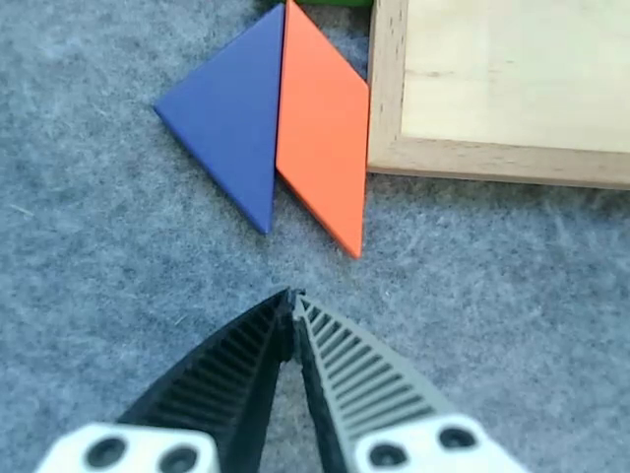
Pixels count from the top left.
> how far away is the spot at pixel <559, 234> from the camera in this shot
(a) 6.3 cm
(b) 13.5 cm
b
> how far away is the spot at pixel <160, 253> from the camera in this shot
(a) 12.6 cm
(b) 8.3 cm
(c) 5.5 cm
a
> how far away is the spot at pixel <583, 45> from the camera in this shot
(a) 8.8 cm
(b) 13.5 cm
b
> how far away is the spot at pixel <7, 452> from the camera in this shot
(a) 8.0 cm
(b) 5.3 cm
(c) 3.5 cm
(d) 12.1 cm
d
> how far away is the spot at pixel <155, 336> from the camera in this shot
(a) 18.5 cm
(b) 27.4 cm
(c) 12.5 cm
c
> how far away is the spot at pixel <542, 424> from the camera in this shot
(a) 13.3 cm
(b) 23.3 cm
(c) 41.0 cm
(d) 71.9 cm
a
